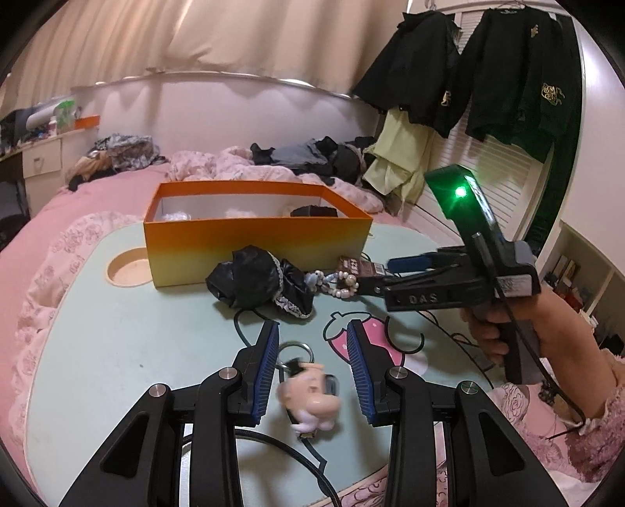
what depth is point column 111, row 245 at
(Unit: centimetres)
22.7 cm.

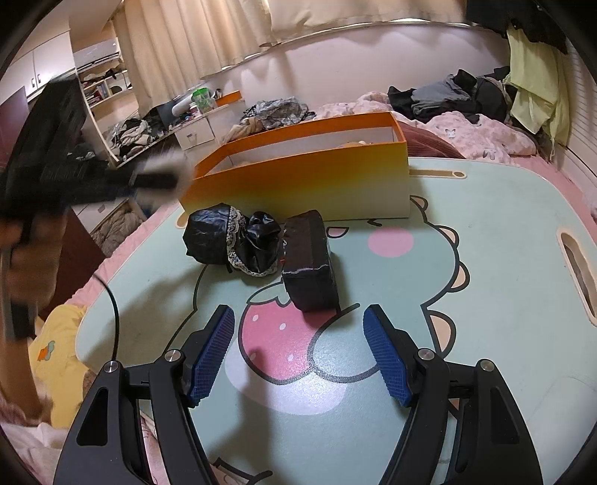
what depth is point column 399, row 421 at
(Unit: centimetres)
7.6 cm.

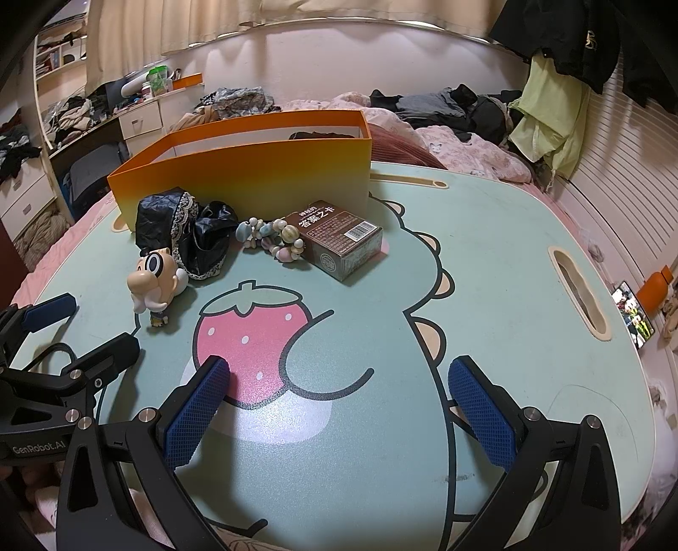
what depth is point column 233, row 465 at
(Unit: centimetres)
8.2 cm.

